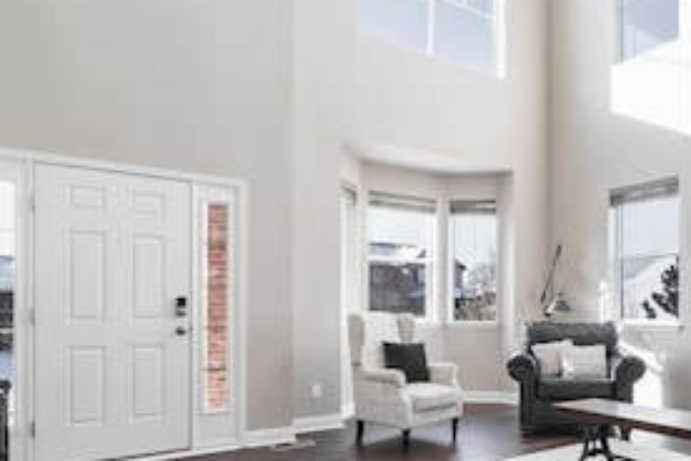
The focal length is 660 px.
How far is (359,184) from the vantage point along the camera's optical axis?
22.3ft

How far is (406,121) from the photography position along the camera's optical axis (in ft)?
20.7

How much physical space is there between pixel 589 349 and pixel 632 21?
3.23 metres

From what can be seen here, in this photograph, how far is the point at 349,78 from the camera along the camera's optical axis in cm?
606

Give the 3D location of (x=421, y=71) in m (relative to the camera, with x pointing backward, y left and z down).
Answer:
(-6.44, -0.79, -1.47)

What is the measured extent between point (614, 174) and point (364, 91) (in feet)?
7.99

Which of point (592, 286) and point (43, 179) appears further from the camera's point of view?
point (592, 286)

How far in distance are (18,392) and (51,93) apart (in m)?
1.81

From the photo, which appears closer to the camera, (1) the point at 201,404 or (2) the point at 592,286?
(1) the point at 201,404

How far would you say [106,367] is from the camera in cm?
465

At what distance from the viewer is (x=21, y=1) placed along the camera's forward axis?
476 centimetres

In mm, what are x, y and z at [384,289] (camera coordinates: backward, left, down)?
(-6907, -453, 626)

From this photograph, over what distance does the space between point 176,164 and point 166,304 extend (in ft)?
3.16

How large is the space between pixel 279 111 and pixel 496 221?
8.96ft

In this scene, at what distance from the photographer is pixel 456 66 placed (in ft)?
21.8

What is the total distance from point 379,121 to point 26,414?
349 cm

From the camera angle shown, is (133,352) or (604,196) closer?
(133,352)

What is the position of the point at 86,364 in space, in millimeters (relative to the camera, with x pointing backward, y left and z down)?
(-4606, 1539, 879)

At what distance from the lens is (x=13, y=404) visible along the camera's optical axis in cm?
440

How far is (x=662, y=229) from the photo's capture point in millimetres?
5517

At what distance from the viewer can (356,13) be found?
20.3 ft
